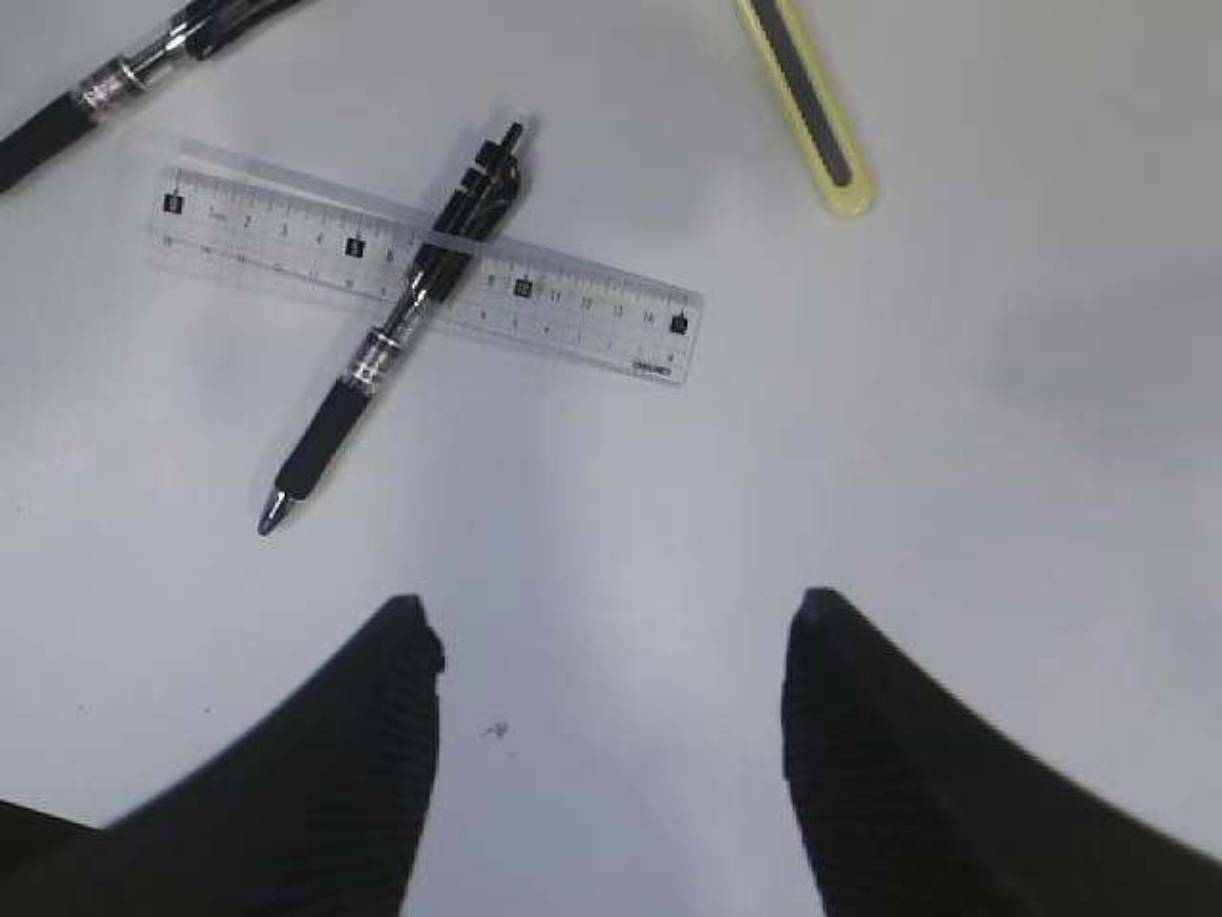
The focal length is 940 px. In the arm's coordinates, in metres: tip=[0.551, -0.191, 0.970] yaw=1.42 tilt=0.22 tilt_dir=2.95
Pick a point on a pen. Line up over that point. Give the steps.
Pen: at (485, 195)
Going straight down, the gripper lands at: (591, 385)
Gap right in the picture: about -0.031 m
Gap up in the picture: about 0.058 m
Picture right, in the arm's axes = (cos(yaw), sin(yaw)) = (cos(1.42), sin(1.42)) = (0.150, 0.989)
Picture up, in the arm's axes = (-sin(yaw), cos(yaw)) = (-0.989, 0.150)
Move = gap right * picture right + gap up * picture up = -0.031 * (0.150, 0.989) + 0.058 * (-0.989, 0.150) = (-0.062, -0.022) m
Target = tip + move = (0.551, -0.191) + (-0.062, -0.022) = (0.489, -0.213) m
Length of the move = sqrt((-0.062)^2 + (-0.022)^2) = 0.066 m
Already lined up (within 0.02 m)? 0.066 >= 0.02, so no
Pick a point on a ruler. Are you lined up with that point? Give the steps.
Ruler: at (252, 224)
Going straight down, the gripper lands at: (591, 385)
Gap right in the picture: about -0.096 m
Gap up in the picture: about 0.049 m
Picture right, in the arm's axes = (cos(yaw), sin(yaw)) = (cos(1.42), sin(1.42)) = (0.150, 0.989)
Picture up, in the arm's axes = (-sin(yaw), cos(yaw)) = (-0.989, 0.150)
Move = gap right * picture right + gap up * picture up = -0.096 * (0.150, 0.989) + 0.049 * (-0.989, 0.150) = (-0.063, -0.088) m
Target = tip + move = (0.551, -0.191) + (-0.063, -0.088) = (0.488, -0.279) m
Length of the move = sqrt((-0.063)^2 + (-0.088)^2) = 0.108 m
Lined up (within 0.02 m)? 0.108 >= 0.02, so no
